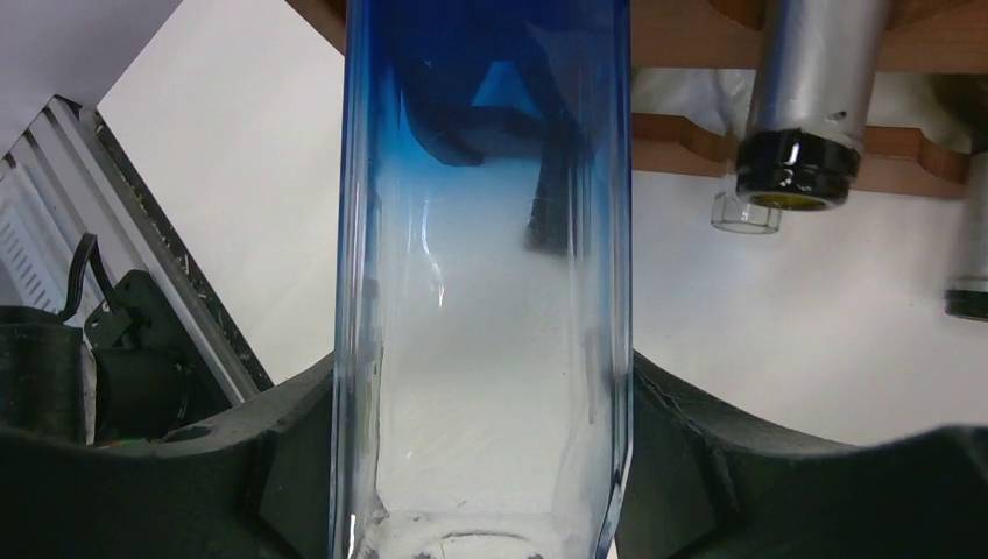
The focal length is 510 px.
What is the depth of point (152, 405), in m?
0.323
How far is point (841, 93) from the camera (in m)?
0.123
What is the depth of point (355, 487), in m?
0.094
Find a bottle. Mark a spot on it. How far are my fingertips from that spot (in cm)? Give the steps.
Where the fingertips would meet: at (485, 337), depth: about 15.0 cm
Bottle: at (484, 291), depth: about 9.4 cm
Forward = object depth - fingertip depth = 9.4 - 15.0 = -5.6 cm
Right of the fingertips: about 0.0 cm
Down from the fingertips: about -1.5 cm
Straight-line distance = sqrt(forward^2 + right^2 + down^2) = sqrt((-5.6)^2 + 0.0^2 + (-1.5)^2) = 5.8 cm
